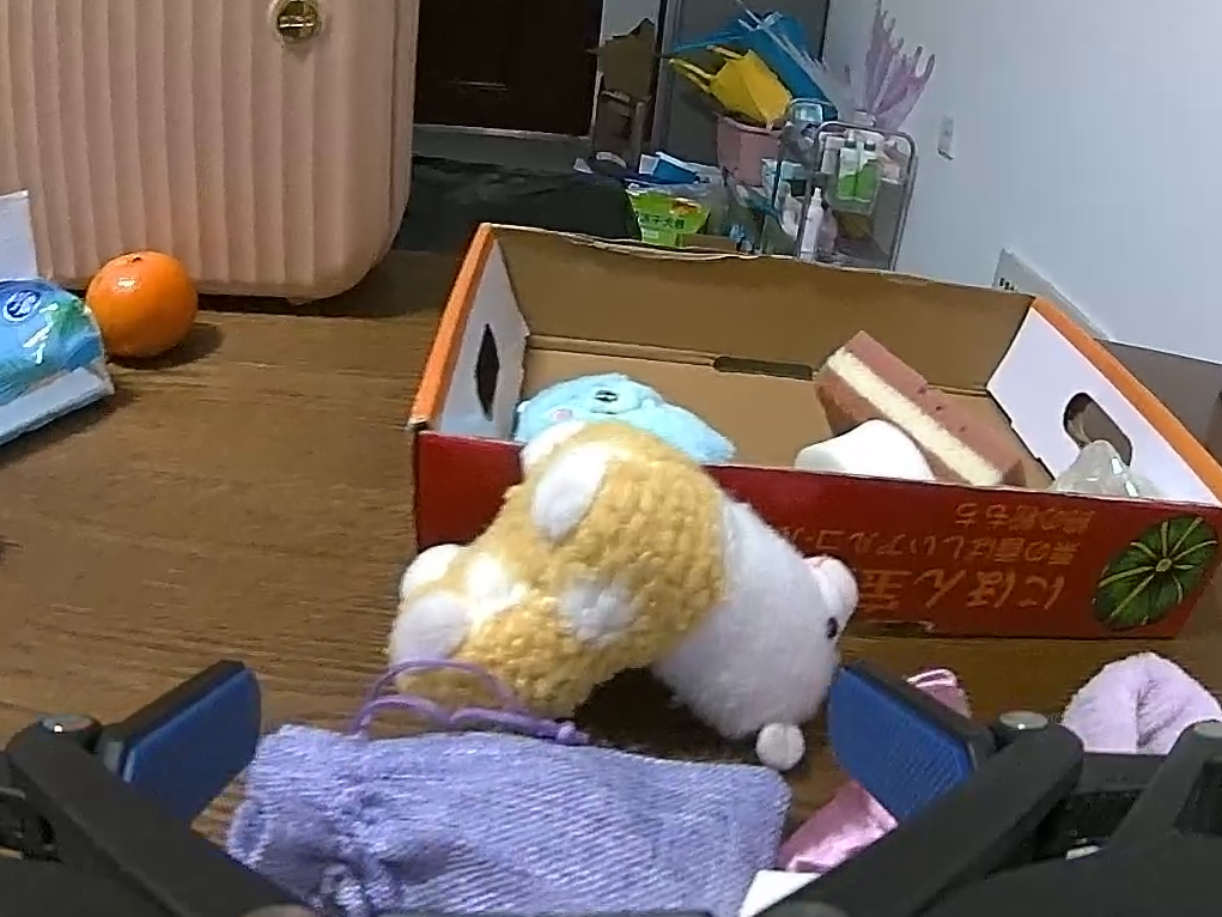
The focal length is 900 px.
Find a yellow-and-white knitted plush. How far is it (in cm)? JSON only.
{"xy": [615, 560], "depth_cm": 21.5}
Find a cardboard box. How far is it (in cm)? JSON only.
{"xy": [729, 339], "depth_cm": 49.4}
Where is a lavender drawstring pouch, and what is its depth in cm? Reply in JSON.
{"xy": [482, 814], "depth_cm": 18.7}
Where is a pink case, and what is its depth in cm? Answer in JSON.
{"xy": [190, 74], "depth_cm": 43.9}
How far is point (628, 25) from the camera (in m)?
4.339
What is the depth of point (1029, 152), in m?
1.369
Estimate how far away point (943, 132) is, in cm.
174.3
